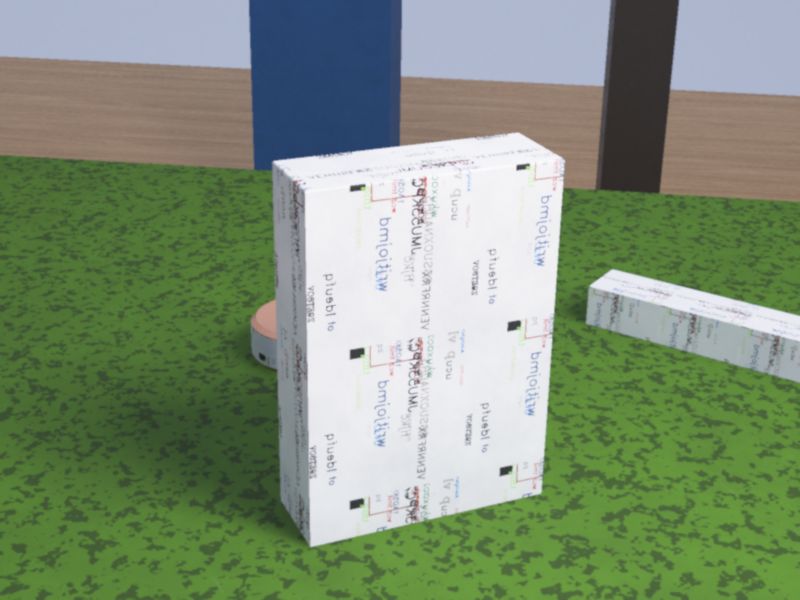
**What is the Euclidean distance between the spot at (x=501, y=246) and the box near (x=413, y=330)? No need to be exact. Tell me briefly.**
approx 3 inches

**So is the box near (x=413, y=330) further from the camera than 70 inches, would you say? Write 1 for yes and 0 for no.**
0

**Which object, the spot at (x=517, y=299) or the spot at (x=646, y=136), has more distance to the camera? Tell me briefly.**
Looks like the spot at (x=646, y=136).

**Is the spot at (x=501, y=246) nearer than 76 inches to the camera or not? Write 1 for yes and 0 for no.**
1

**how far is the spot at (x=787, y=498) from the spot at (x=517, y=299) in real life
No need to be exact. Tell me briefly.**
Somewhere around 10 inches.

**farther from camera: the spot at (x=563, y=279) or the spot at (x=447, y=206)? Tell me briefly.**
Farther: the spot at (x=563, y=279)

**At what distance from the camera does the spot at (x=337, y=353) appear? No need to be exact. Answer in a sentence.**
It's about 31 inches away.

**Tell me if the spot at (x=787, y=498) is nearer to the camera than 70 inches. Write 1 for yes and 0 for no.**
1

